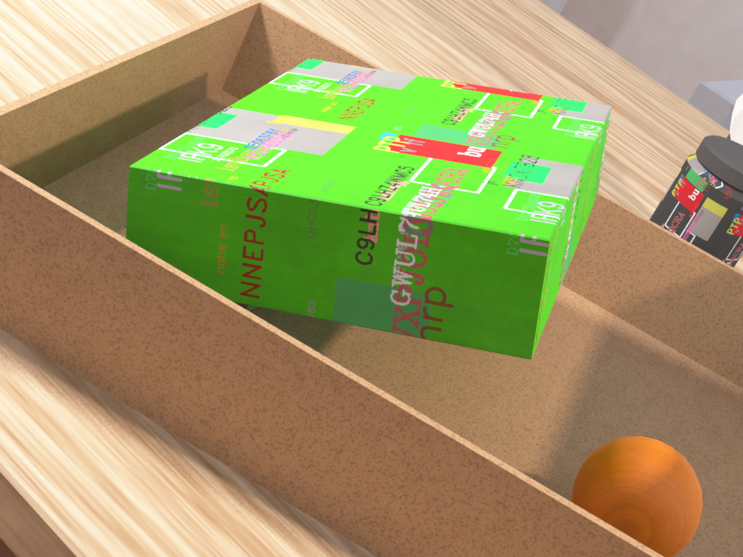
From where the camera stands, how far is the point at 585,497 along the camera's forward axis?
28.70 inches

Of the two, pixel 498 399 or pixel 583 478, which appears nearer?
pixel 583 478

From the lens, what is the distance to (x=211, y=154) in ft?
2.332

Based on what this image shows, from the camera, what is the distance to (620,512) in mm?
716

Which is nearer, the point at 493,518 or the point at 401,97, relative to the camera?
the point at 493,518

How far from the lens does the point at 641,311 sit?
3.318 feet

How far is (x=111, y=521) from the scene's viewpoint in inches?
24.10

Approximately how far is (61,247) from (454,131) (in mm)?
244

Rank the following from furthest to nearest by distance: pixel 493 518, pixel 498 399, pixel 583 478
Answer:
1. pixel 498 399
2. pixel 583 478
3. pixel 493 518

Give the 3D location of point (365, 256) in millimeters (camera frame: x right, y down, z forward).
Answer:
(-3, -10, 663)

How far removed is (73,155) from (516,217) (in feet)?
0.976

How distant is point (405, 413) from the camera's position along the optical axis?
642 mm

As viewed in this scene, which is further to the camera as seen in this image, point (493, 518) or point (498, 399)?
point (498, 399)

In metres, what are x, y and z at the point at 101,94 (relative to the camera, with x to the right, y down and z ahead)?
(-0.154, -0.105, 0.824)

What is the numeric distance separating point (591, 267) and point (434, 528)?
0.395 m

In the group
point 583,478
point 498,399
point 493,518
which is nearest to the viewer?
point 493,518

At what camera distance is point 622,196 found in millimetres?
1247

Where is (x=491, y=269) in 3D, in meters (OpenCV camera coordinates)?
(0.054, -0.004, 0.650)

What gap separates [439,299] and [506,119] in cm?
21.6

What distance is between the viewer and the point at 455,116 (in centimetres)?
83.8

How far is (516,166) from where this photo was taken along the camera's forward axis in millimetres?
749

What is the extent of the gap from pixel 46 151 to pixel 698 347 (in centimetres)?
47.6

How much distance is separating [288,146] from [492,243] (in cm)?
14.3
